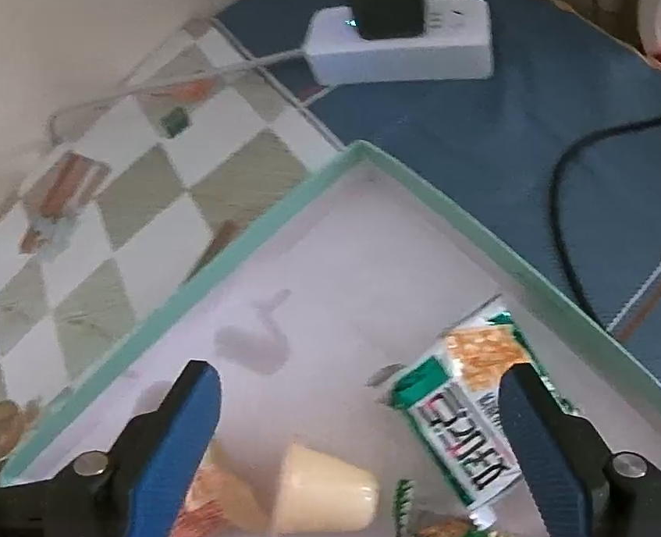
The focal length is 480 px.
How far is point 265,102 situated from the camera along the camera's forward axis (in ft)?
1.011

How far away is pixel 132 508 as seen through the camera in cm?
6.5

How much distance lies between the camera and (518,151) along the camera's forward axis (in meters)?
0.238

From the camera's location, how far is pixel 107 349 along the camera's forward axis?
0.878 ft

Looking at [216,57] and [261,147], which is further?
[216,57]

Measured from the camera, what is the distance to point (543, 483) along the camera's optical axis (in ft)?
0.255

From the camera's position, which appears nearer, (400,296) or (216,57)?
(400,296)

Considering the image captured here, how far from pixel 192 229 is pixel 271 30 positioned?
0.180 meters

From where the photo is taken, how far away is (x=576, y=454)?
71 millimetres

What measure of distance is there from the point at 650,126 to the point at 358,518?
25.0 centimetres

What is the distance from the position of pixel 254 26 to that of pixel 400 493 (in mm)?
350

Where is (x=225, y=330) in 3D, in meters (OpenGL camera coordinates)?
(-0.055, -0.033, -0.246)

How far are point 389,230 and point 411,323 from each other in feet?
0.164

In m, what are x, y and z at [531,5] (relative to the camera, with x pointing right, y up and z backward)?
(0.140, 0.185, -0.280)

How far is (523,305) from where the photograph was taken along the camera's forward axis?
0.666 feet

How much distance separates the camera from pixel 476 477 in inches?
6.23

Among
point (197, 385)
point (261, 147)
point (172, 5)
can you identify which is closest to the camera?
point (197, 385)

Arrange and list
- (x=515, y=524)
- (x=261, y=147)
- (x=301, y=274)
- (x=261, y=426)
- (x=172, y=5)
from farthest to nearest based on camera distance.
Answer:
(x=172, y=5), (x=261, y=147), (x=301, y=274), (x=261, y=426), (x=515, y=524)

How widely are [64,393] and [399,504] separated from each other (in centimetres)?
21.4

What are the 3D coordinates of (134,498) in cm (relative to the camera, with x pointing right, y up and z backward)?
(-3.2, -3.7, -6.6)

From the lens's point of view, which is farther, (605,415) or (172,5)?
(172,5)

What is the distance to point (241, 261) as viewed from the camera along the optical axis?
24.0 centimetres

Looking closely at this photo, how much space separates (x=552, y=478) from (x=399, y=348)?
0.141 m
